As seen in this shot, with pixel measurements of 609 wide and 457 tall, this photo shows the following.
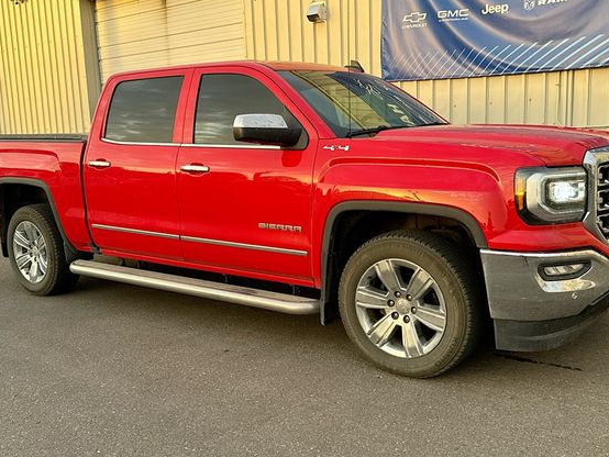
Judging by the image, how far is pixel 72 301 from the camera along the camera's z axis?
5.72m

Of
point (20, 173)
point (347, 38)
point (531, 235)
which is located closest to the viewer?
point (531, 235)

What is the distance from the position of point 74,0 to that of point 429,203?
11.5 metres

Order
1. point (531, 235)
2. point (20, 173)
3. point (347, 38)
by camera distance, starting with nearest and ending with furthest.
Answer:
point (531, 235), point (20, 173), point (347, 38)

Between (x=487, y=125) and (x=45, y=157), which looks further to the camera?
(x=45, y=157)

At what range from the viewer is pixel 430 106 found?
7.68m

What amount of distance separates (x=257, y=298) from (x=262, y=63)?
170 centimetres

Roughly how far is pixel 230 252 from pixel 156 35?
329 inches

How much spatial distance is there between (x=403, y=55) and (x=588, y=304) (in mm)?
5144

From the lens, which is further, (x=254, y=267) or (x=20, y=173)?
(x=20, y=173)

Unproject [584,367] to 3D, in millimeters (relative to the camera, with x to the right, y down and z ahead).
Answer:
(1725, 857, 3803)

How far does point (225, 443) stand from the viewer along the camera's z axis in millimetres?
3026

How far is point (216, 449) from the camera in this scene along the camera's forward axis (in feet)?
9.73

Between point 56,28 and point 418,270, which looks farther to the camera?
point 56,28

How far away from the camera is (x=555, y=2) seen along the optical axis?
6449 millimetres

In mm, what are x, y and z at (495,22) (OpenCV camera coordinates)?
(2107, -2276, 6892)

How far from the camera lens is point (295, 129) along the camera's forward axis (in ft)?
13.1

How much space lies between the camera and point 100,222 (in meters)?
5.19

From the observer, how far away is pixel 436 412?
3279mm

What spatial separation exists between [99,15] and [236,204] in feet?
33.1

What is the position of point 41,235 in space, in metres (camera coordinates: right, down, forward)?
(-2.44, 0.07, 5.84)

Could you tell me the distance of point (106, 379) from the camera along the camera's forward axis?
3.86 metres

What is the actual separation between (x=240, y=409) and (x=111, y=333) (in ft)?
5.83
